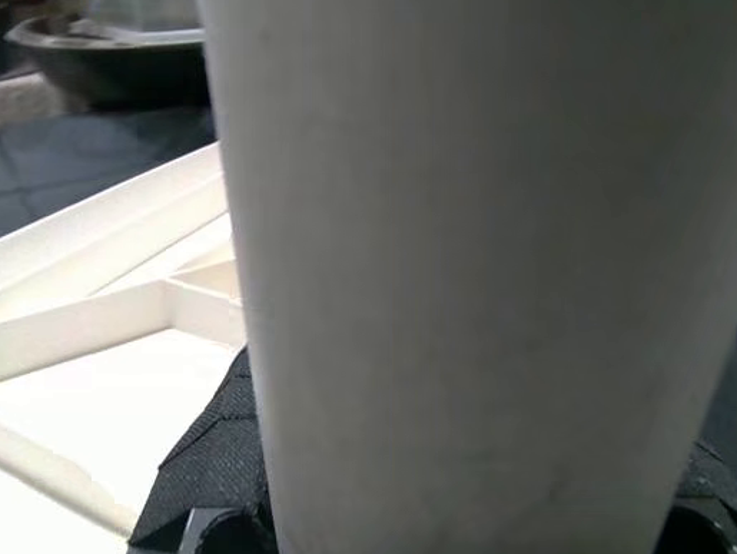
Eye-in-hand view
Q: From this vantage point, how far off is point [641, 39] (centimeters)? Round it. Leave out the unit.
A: 5
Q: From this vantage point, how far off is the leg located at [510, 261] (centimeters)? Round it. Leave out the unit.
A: 5
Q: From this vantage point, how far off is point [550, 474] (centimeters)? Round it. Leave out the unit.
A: 6
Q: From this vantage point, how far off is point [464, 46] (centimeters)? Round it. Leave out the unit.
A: 5
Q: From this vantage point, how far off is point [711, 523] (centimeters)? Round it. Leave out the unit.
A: 6
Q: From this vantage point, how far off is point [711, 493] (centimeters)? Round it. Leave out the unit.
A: 7
